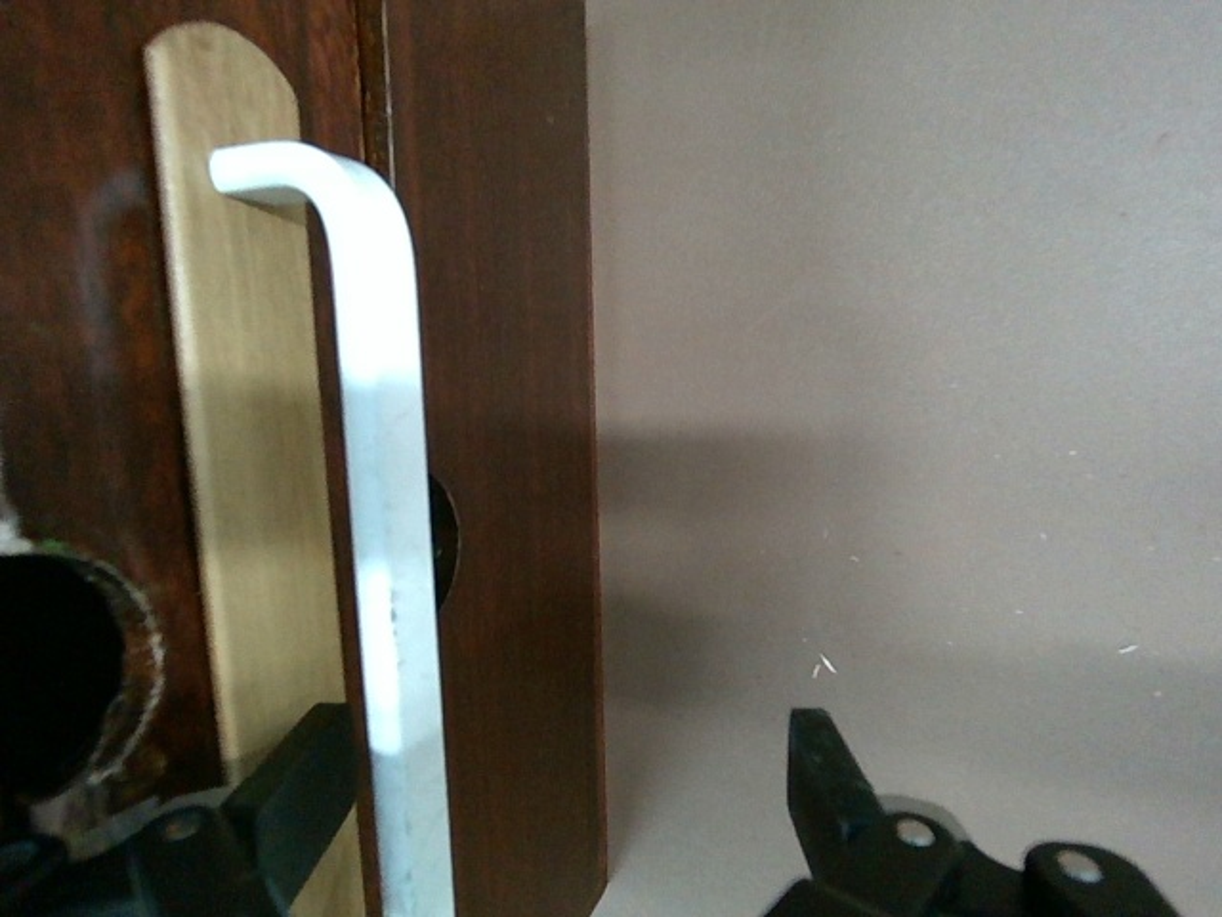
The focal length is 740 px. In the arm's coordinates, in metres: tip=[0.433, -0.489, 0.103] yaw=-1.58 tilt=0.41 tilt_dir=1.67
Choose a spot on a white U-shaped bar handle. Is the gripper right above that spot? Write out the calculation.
White U-shaped bar handle: pixel (367, 230)
Going straight down, the gripper lands at: (715, 597)
Offset right in the picture ≈ -0.012 m
Offset up in the picture ≈ 0.106 m
Picture right, in the arm's axes = (cos(yaw), sin(yaw)) = (cos(-1.58), sin(-1.58)) = (-0.009, -1.000)
Picture up, in the arm's axes = (-sin(yaw), cos(yaw)) = (1.000, -0.009)
Move = offset right × picture right + offset up × picture up = -0.012 × (-0.009, -1.000) + 0.106 × (1.000, -0.009) = (0.106, 0.011) m
Target = tip + move = (0.433, -0.489) + (0.106, 0.011) = (0.539, -0.478) m
Distance to move = √(0.106² + 0.011²) = 0.107 m
Lined up (within 0.02 m)? 0.107 ≥ 0.02, so no
